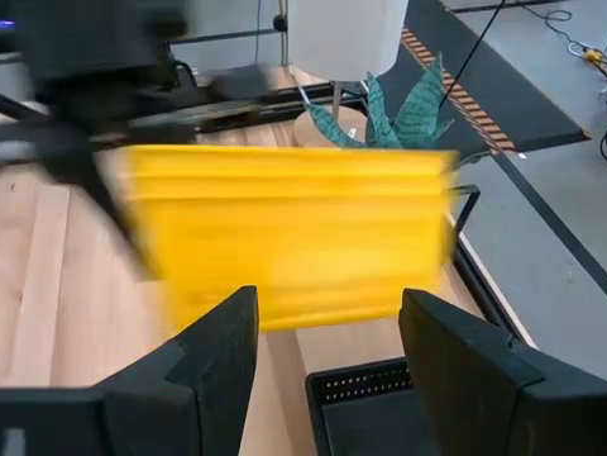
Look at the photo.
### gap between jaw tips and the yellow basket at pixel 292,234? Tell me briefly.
Looks like 69 millimetres.

